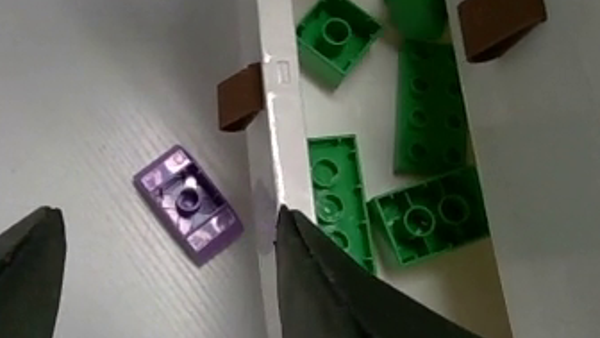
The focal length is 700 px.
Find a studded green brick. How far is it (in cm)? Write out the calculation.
Pixel: (425, 219)
Opposite edges: (420, 184), (442, 252)
Apparent span = √((442 − 420)² + (252 − 184)²) = 71 px
True span ≈ 3.0 cm
Distance = focal length × true span ÷ apparent span = 700 × 3.0 ÷ 71 = 29.6 cm
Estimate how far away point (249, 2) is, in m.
0.30
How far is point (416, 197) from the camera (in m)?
0.30
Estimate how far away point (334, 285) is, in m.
0.10
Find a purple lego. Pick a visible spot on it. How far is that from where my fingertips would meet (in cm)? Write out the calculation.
Where the fingertips would meet: at (169, 226), depth ≈ 14.9 cm
Purple lego: at (172, 183), depth ≈ 39.2 cm
Forward = object depth − fingertip depth = 39.2 − 14.9 = 24.3 cm
Right of the fingertips ≈ -0.8 cm
Down from the fingertips ≈ 0.3 cm
Distance = √(forward² + right² + down²) = √(24.3² + (-0.8)² + 0.3²) = 24.3 cm
